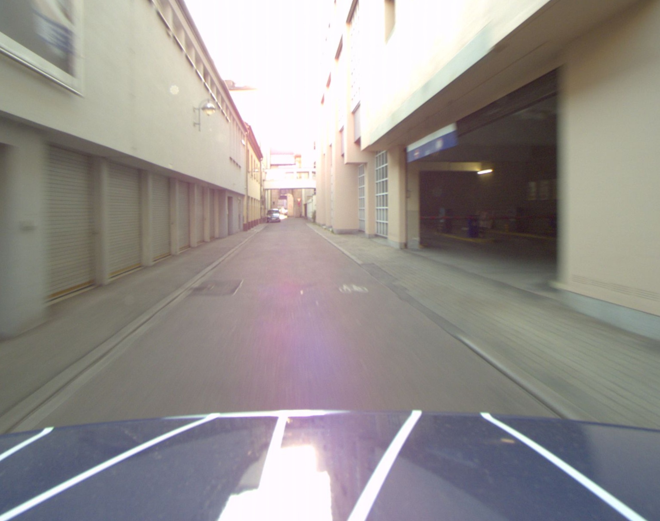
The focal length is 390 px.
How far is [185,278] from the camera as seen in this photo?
31.0ft

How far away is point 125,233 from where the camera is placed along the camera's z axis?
8.98 meters

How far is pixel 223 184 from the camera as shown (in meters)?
18.3

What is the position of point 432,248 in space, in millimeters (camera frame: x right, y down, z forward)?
(3614, -508, 15001)

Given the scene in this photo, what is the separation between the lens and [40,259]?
490cm

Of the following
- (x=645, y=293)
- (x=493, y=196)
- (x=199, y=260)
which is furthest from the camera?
(x=493, y=196)

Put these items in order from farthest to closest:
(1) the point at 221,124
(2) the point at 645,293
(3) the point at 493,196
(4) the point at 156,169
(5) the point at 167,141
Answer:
(3) the point at 493,196 > (1) the point at 221,124 > (5) the point at 167,141 > (4) the point at 156,169 > (2) the point at 645,293

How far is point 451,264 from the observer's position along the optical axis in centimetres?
1113

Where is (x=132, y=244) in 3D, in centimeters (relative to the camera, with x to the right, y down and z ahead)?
(-514, -39, 957)

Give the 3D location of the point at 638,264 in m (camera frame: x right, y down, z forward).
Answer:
(3.26, 0.01, 4.69)

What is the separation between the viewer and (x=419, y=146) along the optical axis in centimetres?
1001

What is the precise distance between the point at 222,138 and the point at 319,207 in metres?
17.8

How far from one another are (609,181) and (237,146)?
22173 mm

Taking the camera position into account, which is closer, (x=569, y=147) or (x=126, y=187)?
(x=569, y=147)

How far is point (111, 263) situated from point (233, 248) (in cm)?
807

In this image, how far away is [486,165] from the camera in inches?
931

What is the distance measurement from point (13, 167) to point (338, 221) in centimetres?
1939

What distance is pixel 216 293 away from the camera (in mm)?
8087

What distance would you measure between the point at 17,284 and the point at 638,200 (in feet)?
23.6

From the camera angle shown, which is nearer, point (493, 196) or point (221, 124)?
point (221, 124)

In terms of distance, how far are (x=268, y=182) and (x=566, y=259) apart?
48889 millimetres

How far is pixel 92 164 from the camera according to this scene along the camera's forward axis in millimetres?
7067
